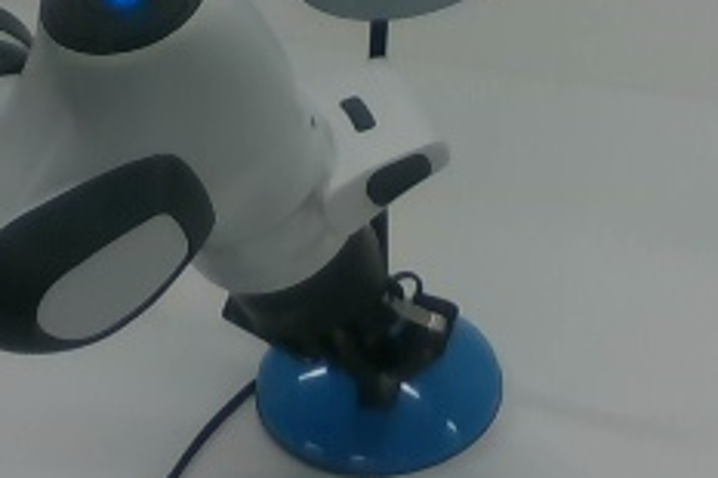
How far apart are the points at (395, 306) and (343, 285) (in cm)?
5.2
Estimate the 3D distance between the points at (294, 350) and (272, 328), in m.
0.09
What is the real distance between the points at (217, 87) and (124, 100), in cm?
3.9
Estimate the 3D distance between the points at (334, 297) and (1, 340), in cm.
17.8
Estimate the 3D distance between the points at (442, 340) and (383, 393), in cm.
8.8
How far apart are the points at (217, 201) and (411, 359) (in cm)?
19.4
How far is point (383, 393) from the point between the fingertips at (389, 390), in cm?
2.4
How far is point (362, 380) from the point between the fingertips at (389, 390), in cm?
3.2
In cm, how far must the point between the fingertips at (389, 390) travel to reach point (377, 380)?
3.4
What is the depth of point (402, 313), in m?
0.91
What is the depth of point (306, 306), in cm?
87.1
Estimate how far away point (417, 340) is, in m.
0.92
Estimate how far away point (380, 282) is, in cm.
89.8
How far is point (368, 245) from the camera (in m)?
0.89
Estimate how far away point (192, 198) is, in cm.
76.6
